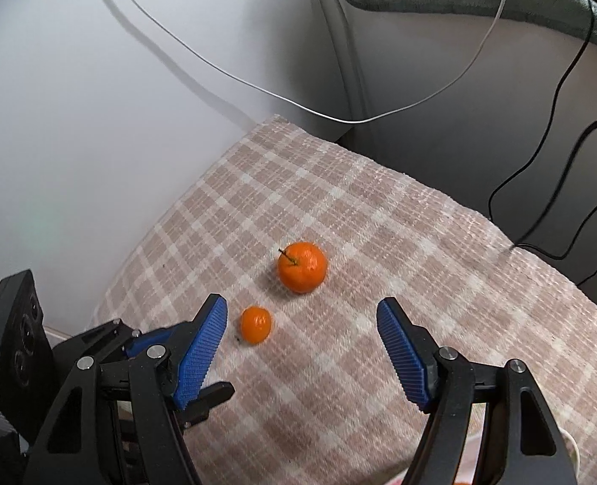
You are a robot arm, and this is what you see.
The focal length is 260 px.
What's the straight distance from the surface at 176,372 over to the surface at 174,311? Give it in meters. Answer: about 0.182 meters
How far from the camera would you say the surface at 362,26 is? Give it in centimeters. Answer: about 24.9 centimeters
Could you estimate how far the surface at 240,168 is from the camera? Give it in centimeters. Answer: about 28.9 centimeters
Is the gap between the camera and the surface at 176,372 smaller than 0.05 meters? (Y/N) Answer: N
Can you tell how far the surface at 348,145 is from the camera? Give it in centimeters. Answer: about 50.0 centimeters
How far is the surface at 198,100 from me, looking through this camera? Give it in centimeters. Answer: about 25.0 centimeters
